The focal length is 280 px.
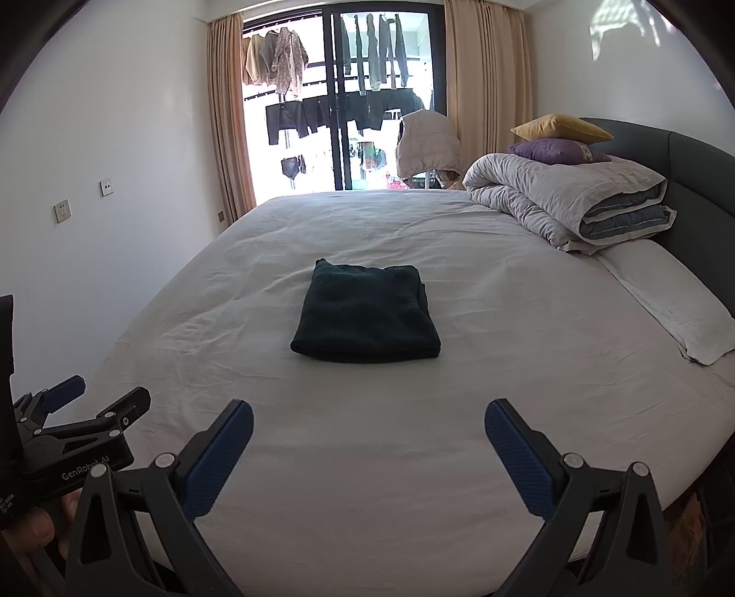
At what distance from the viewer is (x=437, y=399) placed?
0.385 m

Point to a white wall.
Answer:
(115,184)

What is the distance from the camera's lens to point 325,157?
3378 mm

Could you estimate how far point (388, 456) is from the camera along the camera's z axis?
1.039 ft

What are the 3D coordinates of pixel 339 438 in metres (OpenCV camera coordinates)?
(-0.038, 0.156, 0.339)

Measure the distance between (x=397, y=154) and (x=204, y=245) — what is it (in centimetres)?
177.7

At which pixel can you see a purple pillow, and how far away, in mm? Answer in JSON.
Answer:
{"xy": [556, 152], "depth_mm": 846}

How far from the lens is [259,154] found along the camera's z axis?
10.311ft

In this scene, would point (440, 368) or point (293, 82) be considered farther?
point (293, 82)

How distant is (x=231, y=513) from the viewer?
0.804ft

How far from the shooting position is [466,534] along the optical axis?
8.85 inches

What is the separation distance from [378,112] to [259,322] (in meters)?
3.583

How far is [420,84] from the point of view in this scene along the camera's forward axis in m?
2.409

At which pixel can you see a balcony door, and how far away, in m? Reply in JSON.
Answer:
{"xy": [340, 106], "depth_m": 2.072}

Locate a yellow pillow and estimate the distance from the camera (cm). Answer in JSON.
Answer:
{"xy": [561, 127], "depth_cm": 82.7}

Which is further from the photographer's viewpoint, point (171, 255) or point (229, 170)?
point (229, 170)

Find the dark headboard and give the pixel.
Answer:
[698, 184]

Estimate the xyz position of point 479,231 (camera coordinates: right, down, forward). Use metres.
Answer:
(0.416, -0.324, 0.963)

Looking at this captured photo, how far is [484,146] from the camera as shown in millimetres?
2003

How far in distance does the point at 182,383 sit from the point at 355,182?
2.970 meters

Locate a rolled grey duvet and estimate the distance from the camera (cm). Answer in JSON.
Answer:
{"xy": [570, 202], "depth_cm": 74.0}

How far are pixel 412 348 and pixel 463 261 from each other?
0.415 metres

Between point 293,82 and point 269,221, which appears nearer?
point 269,221
